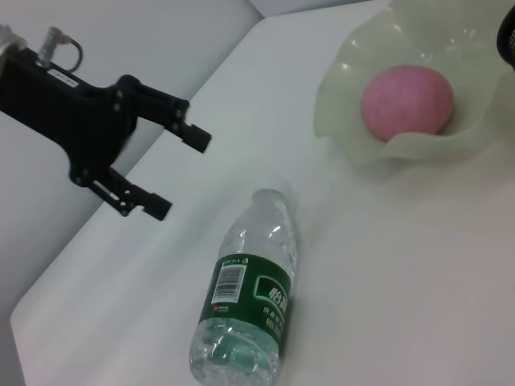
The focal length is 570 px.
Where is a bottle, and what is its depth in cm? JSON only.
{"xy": [235, 345], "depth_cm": 37.0}
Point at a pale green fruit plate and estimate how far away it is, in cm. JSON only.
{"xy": [440, 25], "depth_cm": 49.8}
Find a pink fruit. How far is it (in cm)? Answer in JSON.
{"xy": [408, 98], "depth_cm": 41.4}
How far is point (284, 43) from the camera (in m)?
0.783
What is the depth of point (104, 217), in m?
0.821
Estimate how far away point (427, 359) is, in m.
0.326
